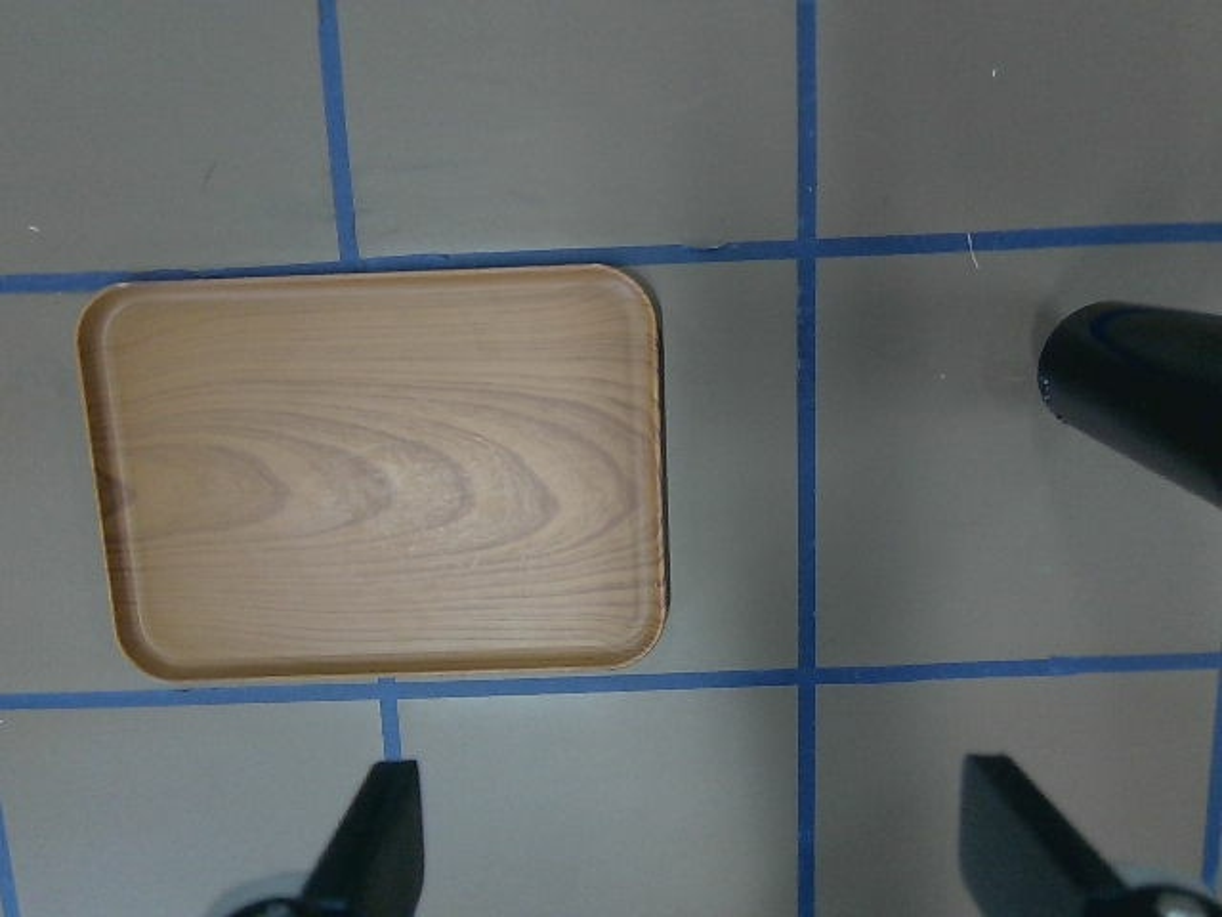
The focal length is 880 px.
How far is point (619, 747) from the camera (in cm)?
51.8
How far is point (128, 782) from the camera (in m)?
0.524
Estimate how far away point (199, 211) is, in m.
0.467
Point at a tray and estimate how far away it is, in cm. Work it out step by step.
Position in the image: (371, 472)
Opposite edges: (96, 481), (661, 465)
Span in pixels = √((661 − 96)² + (481 − 465)²) = 565 px
Real span ≈ 31.3 cm
Distance from the camera = focal length × real span / span in pixels = 880 × 31.3 / 565 = 48.8 cm
